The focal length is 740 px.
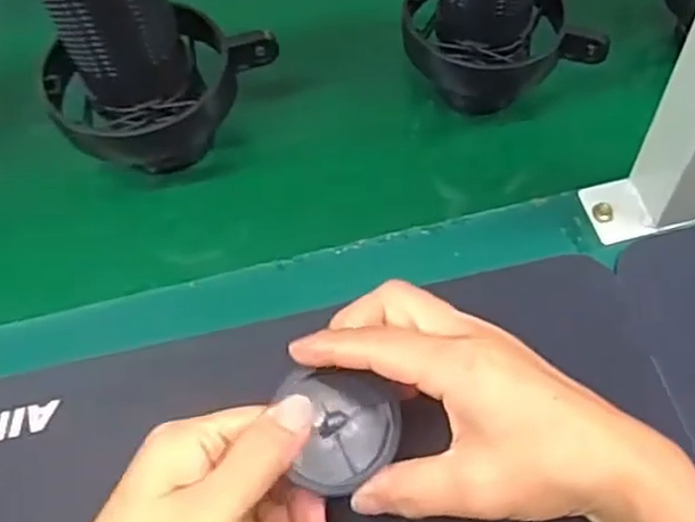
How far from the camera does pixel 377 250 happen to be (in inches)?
16.23

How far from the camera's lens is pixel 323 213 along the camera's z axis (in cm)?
53.8

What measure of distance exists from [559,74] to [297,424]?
31.1 centimetres

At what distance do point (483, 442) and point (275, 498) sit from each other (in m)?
0.098

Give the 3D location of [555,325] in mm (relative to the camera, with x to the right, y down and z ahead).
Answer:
(113, 34, 385)

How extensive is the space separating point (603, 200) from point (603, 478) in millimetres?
198

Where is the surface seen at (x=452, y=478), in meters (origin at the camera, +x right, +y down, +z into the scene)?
(0.041, 0.080, 0.279)

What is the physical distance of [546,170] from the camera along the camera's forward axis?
0.511 meters

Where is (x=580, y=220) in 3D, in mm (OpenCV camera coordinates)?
(137, -24, 412)

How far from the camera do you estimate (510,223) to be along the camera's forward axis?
416 mm

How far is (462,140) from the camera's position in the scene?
518 millimetres

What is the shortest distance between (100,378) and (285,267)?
104 mm

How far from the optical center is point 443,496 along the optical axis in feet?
0.917

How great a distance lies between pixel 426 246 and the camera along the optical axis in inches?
16.14

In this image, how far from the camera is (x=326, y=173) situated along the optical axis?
0.538 m

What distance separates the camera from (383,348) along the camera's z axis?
11.40 inches
